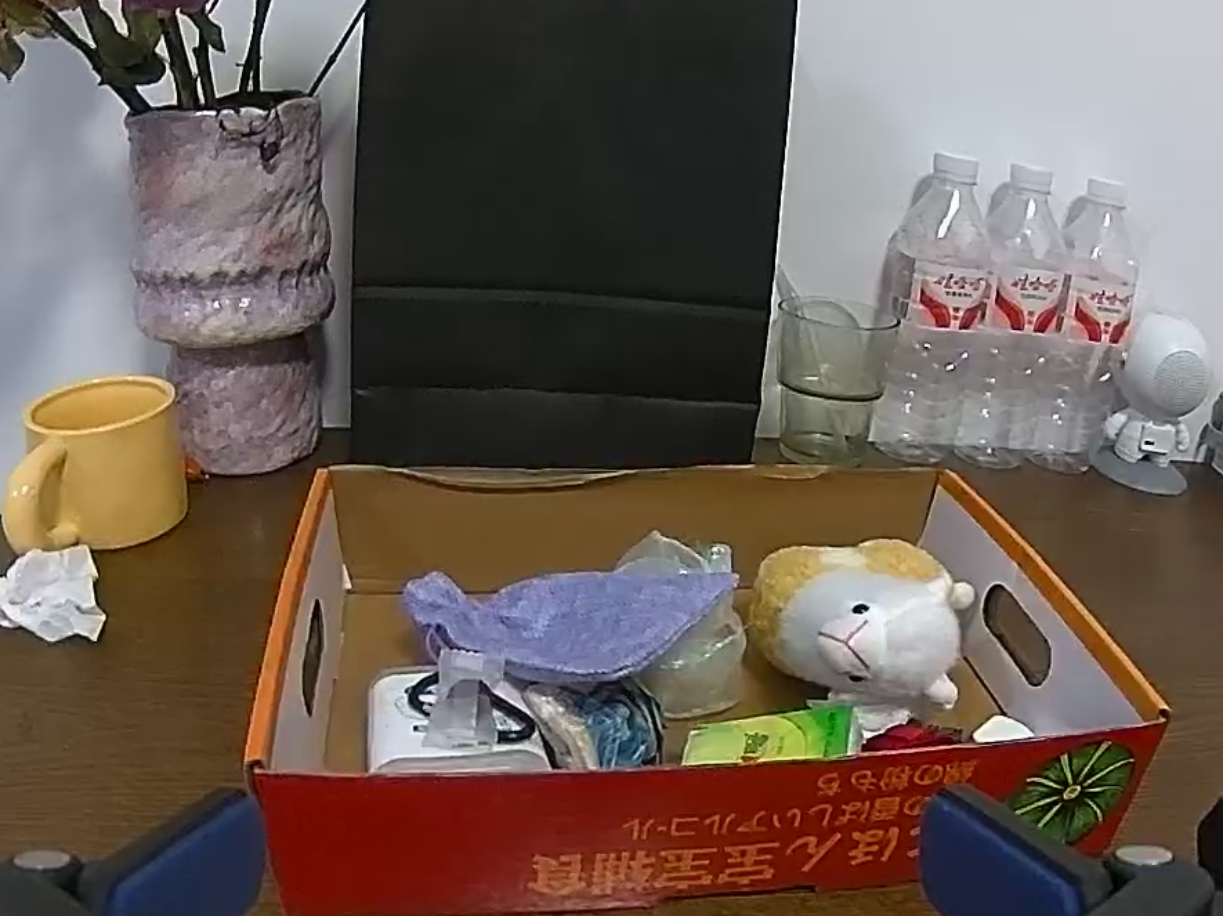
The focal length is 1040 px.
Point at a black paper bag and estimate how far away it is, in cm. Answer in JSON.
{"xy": [564, 212], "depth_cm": 58.9}
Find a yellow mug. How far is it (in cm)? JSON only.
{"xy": [102, 462], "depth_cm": 53.3}
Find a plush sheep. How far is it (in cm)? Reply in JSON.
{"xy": [871, 621], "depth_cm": 39.6}
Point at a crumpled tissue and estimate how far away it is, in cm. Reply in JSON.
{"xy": [14, 596], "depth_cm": 48.2}
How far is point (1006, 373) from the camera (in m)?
0.709
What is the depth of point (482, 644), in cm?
40.0
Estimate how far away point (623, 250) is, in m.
0.598
